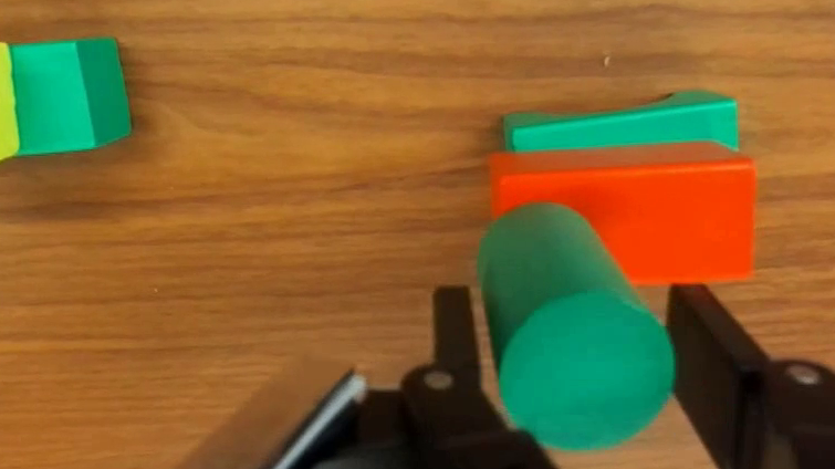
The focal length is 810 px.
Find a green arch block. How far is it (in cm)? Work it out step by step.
Position in the image: (646, 126)
Endpoints: (502, 122), (738, 120)
Span in the image = sqrt((738 - 502)**2 + (122 - 120)**2) = 236 px
Physical span ~ 6.3 cm
Distance from the camera = focal length * physical span / span in the image = 810 * 6.3 / 236 = 21.6 cm
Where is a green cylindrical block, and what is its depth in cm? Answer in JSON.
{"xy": [586, 370], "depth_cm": 14.3}
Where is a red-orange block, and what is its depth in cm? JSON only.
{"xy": [679, 223], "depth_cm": 18.9}
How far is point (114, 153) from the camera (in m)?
0.247
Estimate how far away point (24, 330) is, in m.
0.261
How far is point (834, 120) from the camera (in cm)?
24.3
